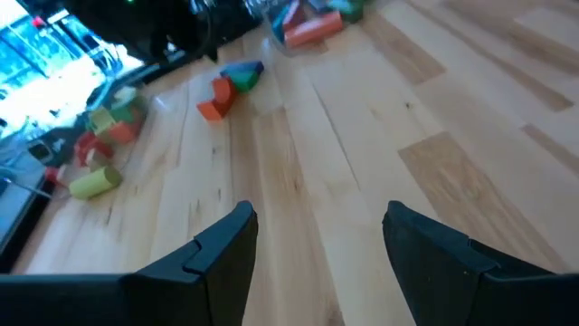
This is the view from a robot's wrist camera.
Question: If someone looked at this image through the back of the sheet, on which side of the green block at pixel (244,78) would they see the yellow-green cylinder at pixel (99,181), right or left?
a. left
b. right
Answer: b

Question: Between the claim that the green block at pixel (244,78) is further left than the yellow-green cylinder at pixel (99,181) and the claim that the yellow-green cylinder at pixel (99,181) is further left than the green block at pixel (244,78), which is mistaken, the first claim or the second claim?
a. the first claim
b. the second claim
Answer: a

